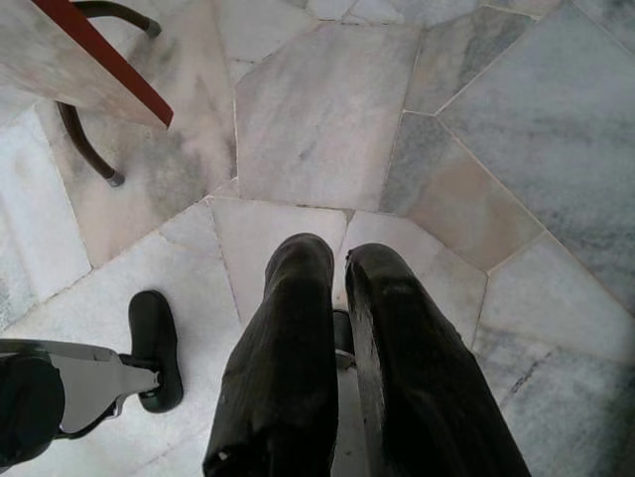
i need the depth for the spot at pixel <110, 444>
A) 1349 millimetres B) 651 millimetres

B

Which is farther from the spot the photo was taken from, the spot at pixel <608, 406> or the spot at pixel <147, 62>?
A) the spot at pixel <147, 62> B) the spot at pixel <608, 406>

A

I want to know how far the spot at pixel <110, 444> is from the spot at pixel <608, 406>.
A) 1431 millimetres B) 782 millimetres C) 428 millimetres D) 234 millimetres

B

I want to know how far the spot at pixel <116, 23> is from the camera.
A) 146 millimetres B) 248 millimetres C) 419 millimetres D) 709 millimetres

D

